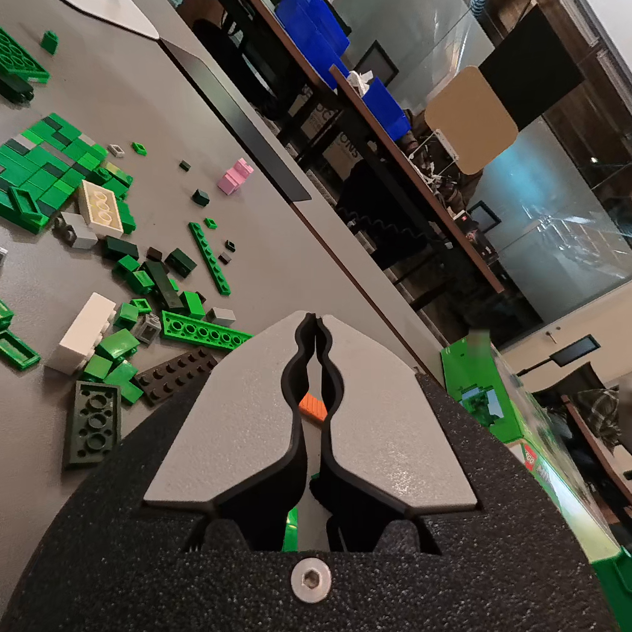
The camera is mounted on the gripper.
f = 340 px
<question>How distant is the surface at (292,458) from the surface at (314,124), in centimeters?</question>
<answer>402.6 centimeters</answer>
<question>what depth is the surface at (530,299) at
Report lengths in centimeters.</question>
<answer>365.0 centimeters</answer>
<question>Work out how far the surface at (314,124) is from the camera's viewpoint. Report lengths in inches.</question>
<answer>142.3 inches</answer>
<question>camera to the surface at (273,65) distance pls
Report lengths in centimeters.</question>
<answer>166.9 centimeters</answer>
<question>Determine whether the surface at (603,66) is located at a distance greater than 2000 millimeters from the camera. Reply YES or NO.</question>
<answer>YES</answer>
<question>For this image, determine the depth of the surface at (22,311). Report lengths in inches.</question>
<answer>5.5 inches</answer>
